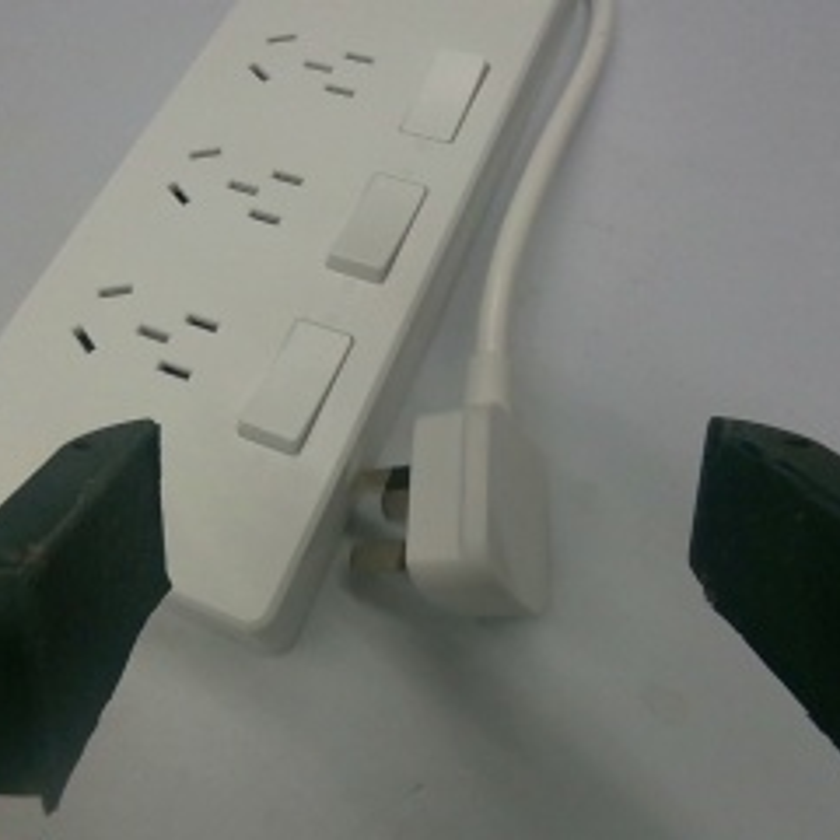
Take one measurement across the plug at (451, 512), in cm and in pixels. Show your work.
True size ~ 3.7 cm
Endpoints: (451, 411), (451, 610)
Size in the image = 610 - 411 = 199 px
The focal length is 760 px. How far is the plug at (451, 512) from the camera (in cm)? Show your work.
Distance from the camera = focal length * true size / size in the image = 760 * 3.7 / 199 = 14.1 cm
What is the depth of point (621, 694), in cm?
15.2
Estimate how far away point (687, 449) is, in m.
0.172
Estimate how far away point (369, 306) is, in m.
0.165
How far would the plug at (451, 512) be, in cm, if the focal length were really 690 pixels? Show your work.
Distance from the camera = focal length * true size / size in the image = 690 * 3.7 / 199 = 12.8 cm
